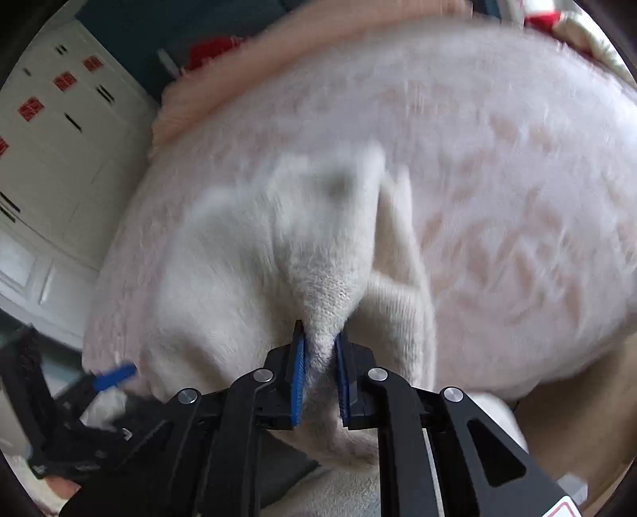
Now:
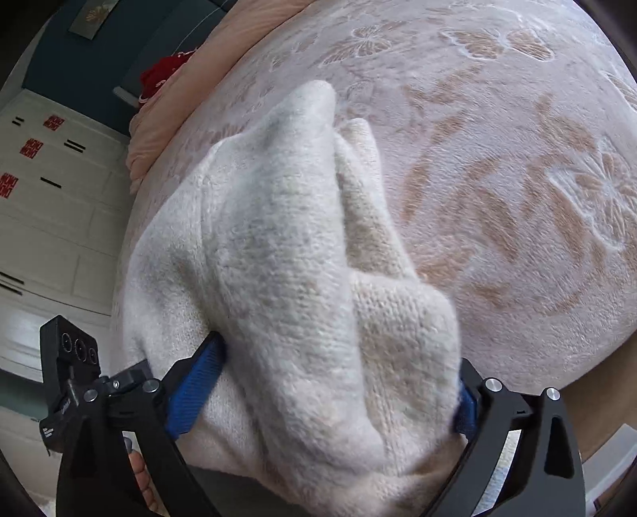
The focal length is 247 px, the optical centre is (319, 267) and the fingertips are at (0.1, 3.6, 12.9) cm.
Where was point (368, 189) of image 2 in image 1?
[400, 224]
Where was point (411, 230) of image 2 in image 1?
[425, 253]
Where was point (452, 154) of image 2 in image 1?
[462, 211]
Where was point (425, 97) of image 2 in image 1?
[453, 163]
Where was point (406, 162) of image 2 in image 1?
[430, 207]
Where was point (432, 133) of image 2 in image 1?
[452, 192]
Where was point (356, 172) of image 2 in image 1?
[393, 210]
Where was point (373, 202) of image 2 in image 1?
[402, 233]
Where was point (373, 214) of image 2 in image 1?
[401, 241]
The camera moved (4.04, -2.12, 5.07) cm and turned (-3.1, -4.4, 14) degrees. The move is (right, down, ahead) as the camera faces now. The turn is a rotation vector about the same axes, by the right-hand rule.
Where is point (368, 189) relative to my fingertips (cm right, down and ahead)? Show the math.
Same point in image 1: (400, 224)
Lens distortion: too large to triangulate
Depth ≈ 11.4 cm
Right of the camera ≈ 2.3 cm
Down from the camera ≈ -3.8 cm
From the fingertips = (right, down, depth) - fingertips = (2.3, -3.8, 11.4) - (0.1, 3.6, 12.9) = (2.2, -7.4, -1.5) cm
Between the fingers? no
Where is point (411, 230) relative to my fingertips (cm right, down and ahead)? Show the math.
Same point in image 1: (425, 253)
Lens distortion: too large to triangulate
Depth ≈ 11.5 cm
Right of the camera ≈ 4.5 cm
Down from the camera ≈ -1.8 cm
From the fingertips = (right, down, depth) - fingertips = (4.5, -1.8, 11.5) - (0.1, 3.6, 12.9) = (4.4, -5.4, -1.4) cm
Between the fingers? no
